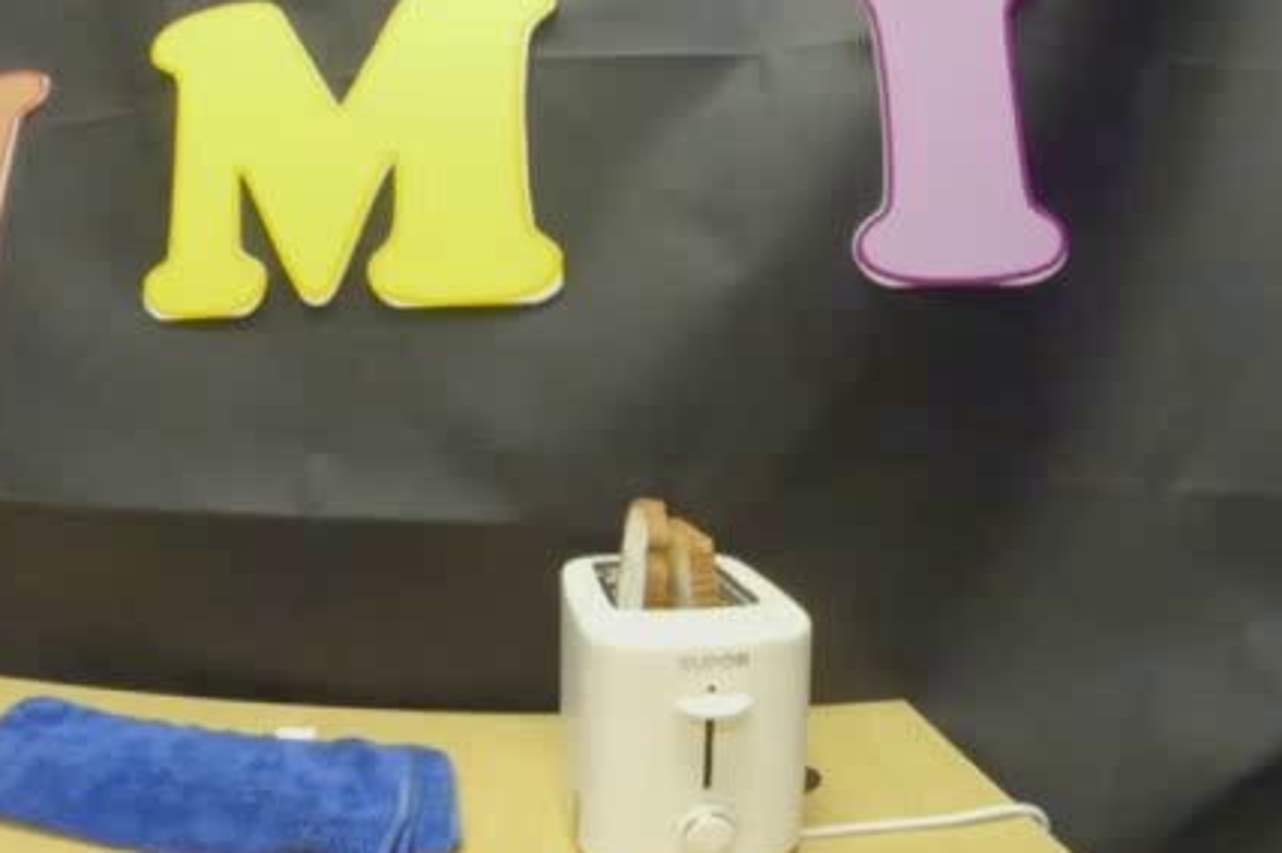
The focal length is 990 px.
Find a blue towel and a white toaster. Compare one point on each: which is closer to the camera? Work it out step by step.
Blue towel: pixel (148, 785), depth ≈ 59.3 cm
White toaster: pixel (683, 680), depth ≈ 47.9 cm
Comparison: 47.9 < 59.3
Closer: white toaster
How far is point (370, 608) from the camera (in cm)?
78.2
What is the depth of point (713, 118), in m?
0.643
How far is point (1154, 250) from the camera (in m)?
0.564
